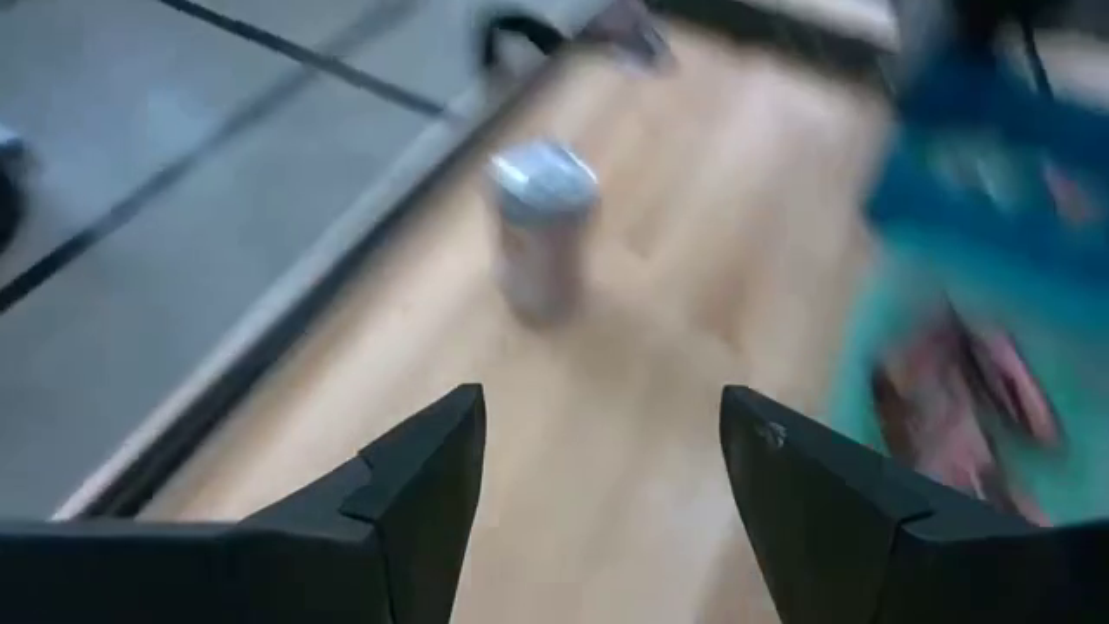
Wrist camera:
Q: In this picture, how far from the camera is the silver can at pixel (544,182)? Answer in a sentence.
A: The estimated depth of the silver can at pixel (544,182) from the camera is 333mm.
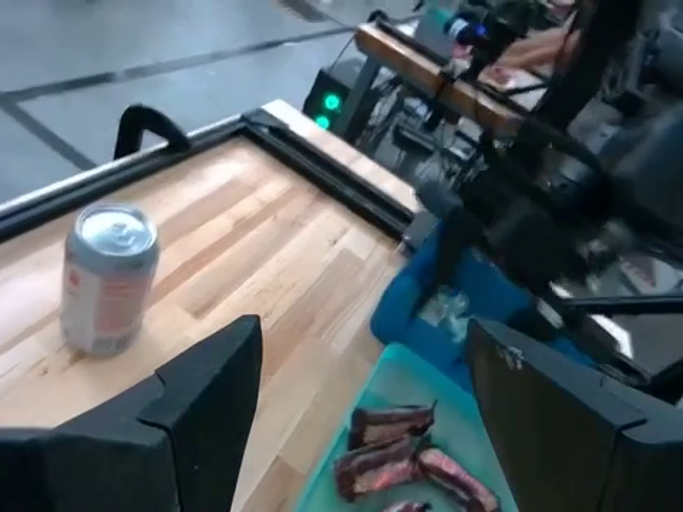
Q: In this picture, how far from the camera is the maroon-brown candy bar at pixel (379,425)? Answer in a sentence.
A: The estimated depth of the maroon-brown candy bar at pixel (379,425) from the camera is 419mm.
